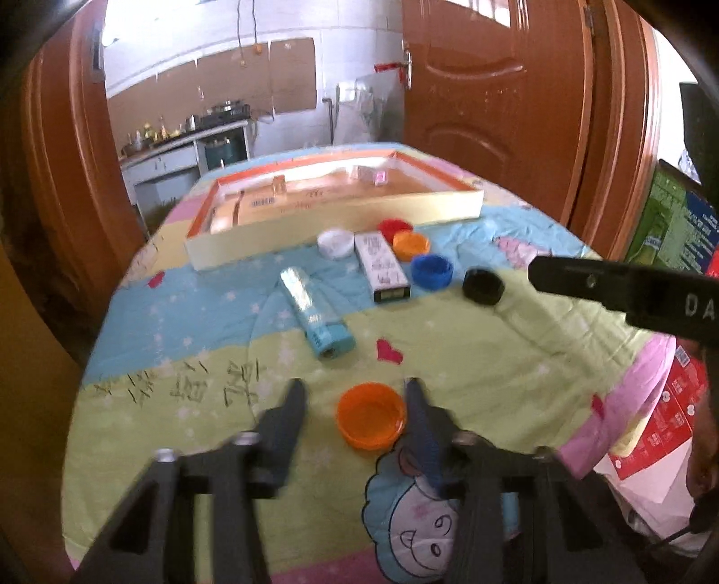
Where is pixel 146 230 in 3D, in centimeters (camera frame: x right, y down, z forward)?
(-147.0, -58.4, 144.2)

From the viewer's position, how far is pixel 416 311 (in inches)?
6.78

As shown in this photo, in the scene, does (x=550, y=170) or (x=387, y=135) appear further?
(x=387, y=135)

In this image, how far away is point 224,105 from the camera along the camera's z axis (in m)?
1.179

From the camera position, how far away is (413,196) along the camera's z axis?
236 mm

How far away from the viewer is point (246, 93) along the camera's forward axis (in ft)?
4.665

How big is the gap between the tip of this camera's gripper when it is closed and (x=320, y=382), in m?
0.020

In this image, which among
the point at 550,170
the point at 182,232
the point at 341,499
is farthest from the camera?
the point at 550,170

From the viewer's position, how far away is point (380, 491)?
0.319ft

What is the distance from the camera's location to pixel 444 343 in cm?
15.3

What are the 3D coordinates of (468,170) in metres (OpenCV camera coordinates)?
(0.359, -0.467, 0.756)

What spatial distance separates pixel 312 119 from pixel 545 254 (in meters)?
2.124

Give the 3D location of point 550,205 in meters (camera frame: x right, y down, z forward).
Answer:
(0.470, -0.265, 0.511)

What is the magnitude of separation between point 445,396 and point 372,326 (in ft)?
0.200

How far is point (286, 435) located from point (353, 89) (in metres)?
2.390

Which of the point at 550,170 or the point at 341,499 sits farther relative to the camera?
the point at 550,170

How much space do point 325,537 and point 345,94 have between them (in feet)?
7.865

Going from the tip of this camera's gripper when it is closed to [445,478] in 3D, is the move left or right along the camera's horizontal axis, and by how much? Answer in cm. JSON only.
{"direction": "right", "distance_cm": 2.5}

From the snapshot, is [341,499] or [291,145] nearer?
[341,499]

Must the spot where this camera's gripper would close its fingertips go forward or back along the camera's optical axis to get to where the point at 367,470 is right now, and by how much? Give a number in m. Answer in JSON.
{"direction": "back", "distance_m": 0.026}

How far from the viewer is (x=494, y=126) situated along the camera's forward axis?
570 mm

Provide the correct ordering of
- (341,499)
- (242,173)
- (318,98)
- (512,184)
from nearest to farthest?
(341,499) → (242,173) → (512,184) → (318,98)

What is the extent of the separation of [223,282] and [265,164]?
1.540ft

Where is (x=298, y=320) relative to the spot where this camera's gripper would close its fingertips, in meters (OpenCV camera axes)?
(-0.036, -0.031, 0.039)

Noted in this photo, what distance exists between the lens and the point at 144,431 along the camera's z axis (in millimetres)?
108

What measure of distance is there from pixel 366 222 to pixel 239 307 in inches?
5.24

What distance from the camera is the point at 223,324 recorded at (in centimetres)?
16.8
